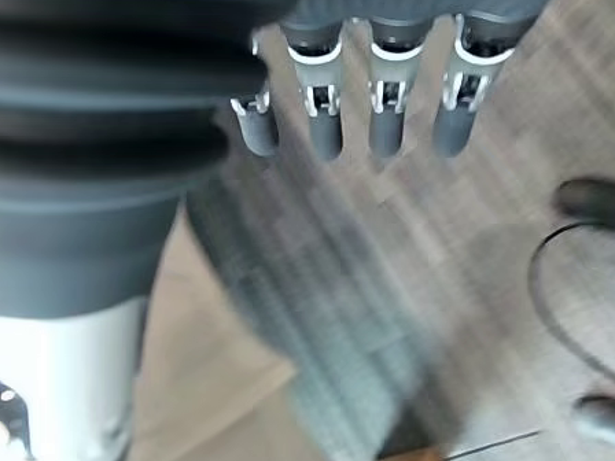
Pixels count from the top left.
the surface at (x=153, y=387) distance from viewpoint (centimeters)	44
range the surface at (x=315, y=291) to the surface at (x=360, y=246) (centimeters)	13
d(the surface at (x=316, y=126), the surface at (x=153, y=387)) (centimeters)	37
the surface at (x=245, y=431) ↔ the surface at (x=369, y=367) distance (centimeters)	34
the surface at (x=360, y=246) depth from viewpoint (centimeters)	75
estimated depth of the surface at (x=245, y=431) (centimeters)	48
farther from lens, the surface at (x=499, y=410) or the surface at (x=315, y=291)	surface at (x=315, y=291)
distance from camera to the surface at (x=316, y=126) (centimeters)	17
